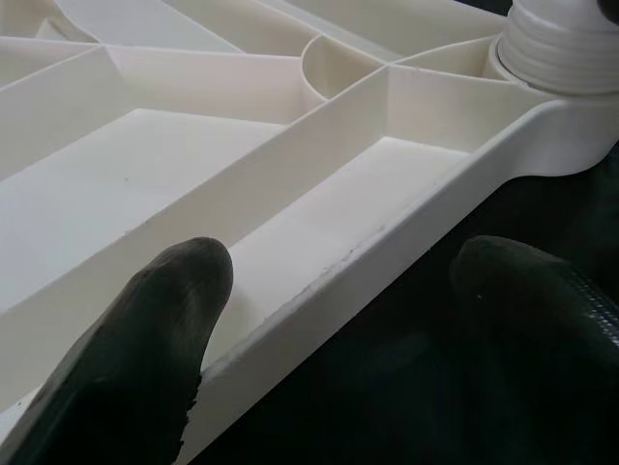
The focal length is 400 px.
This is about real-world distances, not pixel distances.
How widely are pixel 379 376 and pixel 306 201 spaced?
0.070 m

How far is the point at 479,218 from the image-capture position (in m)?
0.143

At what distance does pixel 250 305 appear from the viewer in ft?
0.407

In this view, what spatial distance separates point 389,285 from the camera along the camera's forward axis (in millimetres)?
126

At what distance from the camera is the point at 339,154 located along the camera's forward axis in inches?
6.23

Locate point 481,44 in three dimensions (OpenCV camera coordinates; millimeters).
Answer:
(64, -74, 153)

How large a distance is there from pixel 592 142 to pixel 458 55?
0.196 ft

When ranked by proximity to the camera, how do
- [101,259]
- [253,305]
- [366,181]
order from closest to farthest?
1. [101,259]
2. [253,305]
3. [366,181]

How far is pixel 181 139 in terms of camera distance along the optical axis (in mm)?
178

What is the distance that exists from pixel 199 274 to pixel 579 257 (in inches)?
4.69

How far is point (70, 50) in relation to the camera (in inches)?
7.35

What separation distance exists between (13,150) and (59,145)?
0.058 feet

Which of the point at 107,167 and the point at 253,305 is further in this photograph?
the point at 107,167

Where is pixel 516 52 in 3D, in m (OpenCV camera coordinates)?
(0.068, -0.061, 0.132)

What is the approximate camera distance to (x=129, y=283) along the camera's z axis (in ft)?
0.236

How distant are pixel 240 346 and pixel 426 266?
71 millimetres

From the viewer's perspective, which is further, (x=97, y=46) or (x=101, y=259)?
(x=97, y=46)

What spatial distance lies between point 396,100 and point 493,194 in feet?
0.175

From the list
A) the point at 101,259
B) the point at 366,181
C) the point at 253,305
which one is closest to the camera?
the point at 101,259

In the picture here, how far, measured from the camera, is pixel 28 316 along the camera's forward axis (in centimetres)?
9.4

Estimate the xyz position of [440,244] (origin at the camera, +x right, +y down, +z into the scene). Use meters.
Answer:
(0.043, 0.004, 0.138)

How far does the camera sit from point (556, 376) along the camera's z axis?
65mm
